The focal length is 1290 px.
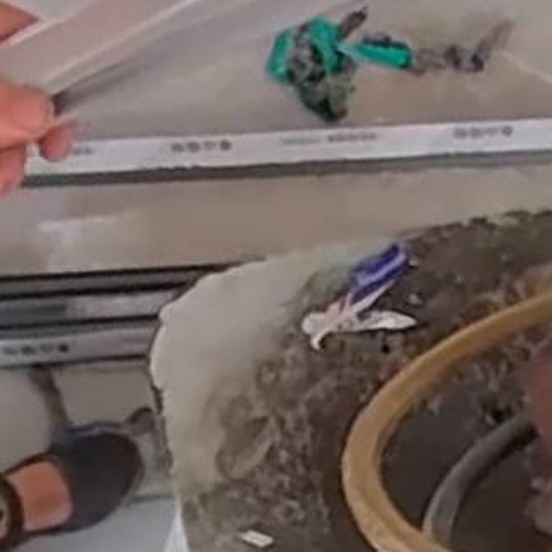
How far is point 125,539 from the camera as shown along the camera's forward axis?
1382 mm

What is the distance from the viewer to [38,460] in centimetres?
132.8

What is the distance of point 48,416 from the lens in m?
1.399

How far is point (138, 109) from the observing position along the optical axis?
62.87 inches

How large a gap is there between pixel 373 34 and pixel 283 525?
1.244 m

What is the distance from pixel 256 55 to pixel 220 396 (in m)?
1.150

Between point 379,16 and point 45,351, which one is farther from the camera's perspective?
point 379,16

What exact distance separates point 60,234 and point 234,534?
0.999 m

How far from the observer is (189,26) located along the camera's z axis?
0.441 metres

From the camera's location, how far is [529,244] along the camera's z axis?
61.6 centimetres

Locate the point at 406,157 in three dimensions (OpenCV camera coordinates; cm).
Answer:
(15.6, -14.3, 158.5)

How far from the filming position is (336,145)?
157.4cm

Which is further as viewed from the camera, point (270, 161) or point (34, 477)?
point (270, 161)

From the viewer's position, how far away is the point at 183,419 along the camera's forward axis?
552 millimetres

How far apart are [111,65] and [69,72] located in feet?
0.049

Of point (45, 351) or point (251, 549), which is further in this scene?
point (45, 351)

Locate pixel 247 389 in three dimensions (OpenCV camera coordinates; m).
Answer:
(-0.012, 0.050, 0.562)

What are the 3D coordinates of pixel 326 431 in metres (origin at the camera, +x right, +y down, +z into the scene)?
(0.021, 0.067, 0.557)

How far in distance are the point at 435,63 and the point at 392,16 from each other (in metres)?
0.094

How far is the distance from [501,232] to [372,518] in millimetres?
308

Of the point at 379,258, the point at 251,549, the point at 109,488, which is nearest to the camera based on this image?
the point at 251,549

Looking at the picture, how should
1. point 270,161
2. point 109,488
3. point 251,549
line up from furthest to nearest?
1. point 270,161
2. point 109,488
3. point 251,549

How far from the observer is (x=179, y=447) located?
54.7 cm
